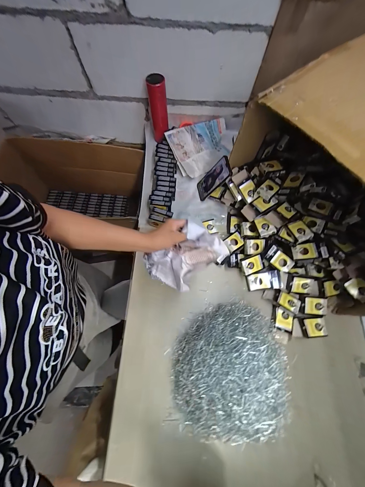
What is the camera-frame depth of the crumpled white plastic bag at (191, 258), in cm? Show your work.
Edge pixels: (162, 282), (217, 234)
Real size parallel to the image plane ≈ 17.6 cm
Apparent size = sqrt((217 - 162)^2 + (282 - 234)^2) = 73 px
Focal length ≈ 200 px
Depth = focal length * real size / apparent size = 200 * 17.6 / 73 = 48.2 cm
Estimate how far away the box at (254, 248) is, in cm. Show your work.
Edge pixels: (244, 247), (264, 247)
Real size parallel to the image plane ≈ 6.7 cm
Apparent size = 264 - 244 = 20 px
Depth = focal length * real size / apparent size = 200 * 6.7 / 20 = 67.0 cm
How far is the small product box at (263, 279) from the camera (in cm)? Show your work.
Edge pixels: (246, 282), (279, 279)
Real size parallel to the image plane ≈ 10.3 cm
Apparent size = sqrt((279 - 246)^2 + (282 - 279)^2) = 33 px
Depth = focal length * real size / apparent size = 200 * 10.3 / 33 = 62.4 cm
